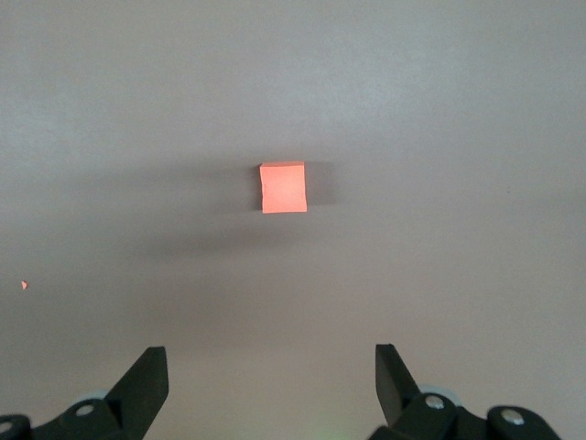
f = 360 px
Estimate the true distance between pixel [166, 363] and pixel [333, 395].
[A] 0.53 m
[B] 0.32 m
[A]
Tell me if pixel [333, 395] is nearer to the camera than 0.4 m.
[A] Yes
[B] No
[B]
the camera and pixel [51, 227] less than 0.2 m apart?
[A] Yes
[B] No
[B]
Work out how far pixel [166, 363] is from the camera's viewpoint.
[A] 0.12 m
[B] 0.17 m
[B]
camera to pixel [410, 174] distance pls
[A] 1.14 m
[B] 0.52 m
[B]
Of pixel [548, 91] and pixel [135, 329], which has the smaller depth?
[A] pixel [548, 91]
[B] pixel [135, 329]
[A]
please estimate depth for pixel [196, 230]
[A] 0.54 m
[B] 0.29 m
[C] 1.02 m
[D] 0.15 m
[A]
